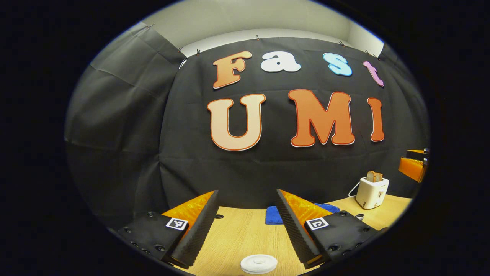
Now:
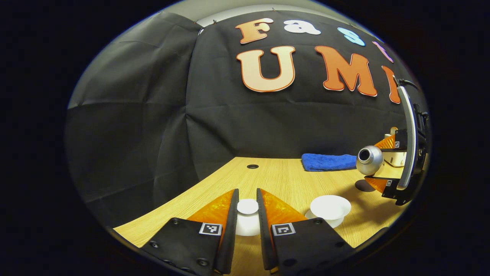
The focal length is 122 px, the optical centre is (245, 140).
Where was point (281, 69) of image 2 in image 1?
[248, 125]
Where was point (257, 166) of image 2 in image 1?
[222, 216]
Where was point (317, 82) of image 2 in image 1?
[285, 140]
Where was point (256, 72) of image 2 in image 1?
[223, 127]
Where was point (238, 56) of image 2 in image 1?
[208, 106]
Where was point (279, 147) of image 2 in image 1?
[245, 200]
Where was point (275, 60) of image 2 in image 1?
[243, 113]
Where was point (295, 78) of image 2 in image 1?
[261, 136]
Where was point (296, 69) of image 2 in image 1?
[263, 125]
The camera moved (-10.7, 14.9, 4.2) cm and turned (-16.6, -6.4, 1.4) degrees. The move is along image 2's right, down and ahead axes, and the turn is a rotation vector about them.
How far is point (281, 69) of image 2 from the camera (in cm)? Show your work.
Same point in image 1: (248, 125)
Lens distortion: too large to triangulate
Estimated depth ≈ 51.2 cm
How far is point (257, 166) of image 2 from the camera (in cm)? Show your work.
Same point in image 1: (222, 216)
Lens distortion: too large to triangulate
Estimated depth ≈ 57.6 cm
